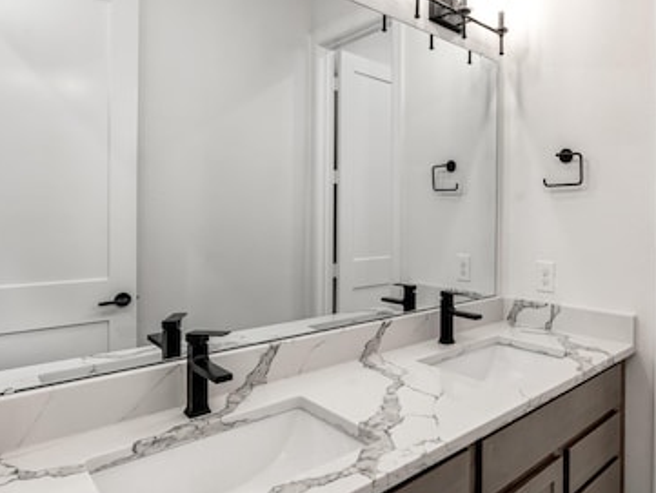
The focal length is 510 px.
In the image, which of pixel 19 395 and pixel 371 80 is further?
pixel 371 80

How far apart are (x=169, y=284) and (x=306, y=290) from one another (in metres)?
0.35

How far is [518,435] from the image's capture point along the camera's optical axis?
112 cm

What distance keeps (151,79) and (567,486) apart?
1.43 m

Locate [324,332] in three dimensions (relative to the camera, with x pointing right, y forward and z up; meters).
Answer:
(0.00, 1.42, -0.23)

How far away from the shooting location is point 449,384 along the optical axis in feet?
4.25

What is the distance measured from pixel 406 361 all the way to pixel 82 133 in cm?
96

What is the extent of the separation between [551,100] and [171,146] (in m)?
1.28

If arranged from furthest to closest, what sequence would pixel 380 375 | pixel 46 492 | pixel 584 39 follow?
pixel 584 39 → pixel 380 375 → pixel 46 492

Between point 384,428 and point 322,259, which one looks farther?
point 322,259

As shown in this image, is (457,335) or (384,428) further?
(457,335)

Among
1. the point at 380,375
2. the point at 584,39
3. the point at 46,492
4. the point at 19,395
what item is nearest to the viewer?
the point at 46,492

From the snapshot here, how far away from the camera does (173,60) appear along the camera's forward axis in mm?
1210

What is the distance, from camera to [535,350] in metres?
1.54

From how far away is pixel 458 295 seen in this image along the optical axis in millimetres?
1778

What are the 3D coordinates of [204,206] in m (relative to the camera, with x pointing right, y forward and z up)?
(-0.28, 1.27, 0.10)

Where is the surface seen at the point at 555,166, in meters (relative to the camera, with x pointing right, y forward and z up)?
(0.82, 1.69, 0.29)

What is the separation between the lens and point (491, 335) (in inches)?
66.7

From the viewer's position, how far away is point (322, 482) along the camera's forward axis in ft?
2.70

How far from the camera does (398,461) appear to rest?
2.85ft

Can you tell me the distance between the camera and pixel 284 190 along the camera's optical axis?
1384mm

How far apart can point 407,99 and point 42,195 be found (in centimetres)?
105

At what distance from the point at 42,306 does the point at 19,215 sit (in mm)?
177
